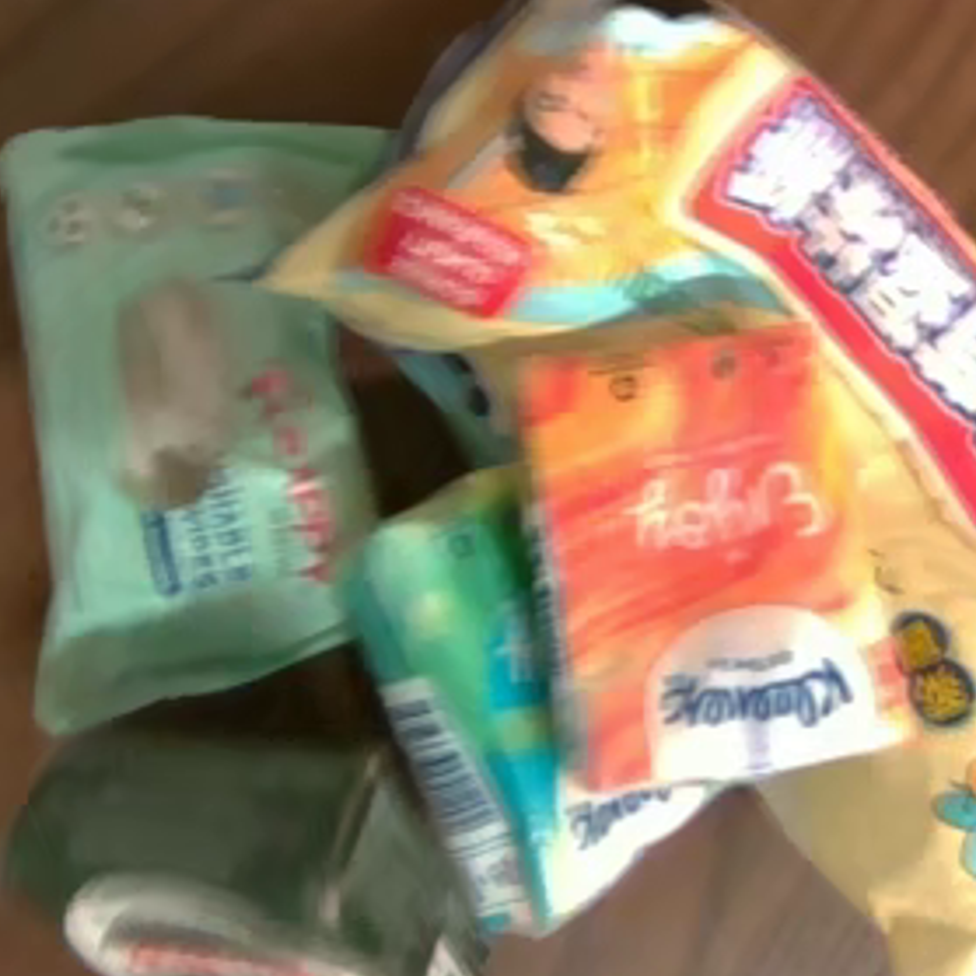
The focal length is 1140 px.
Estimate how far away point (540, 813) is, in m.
0.19
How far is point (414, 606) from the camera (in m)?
0.20
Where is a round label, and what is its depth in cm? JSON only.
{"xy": [169, 935], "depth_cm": 18.3}
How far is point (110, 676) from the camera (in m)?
0.20
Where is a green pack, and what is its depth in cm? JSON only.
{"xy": [208, 498], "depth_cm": 20.2}
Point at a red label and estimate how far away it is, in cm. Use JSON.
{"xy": [813, 197], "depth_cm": 19.8}
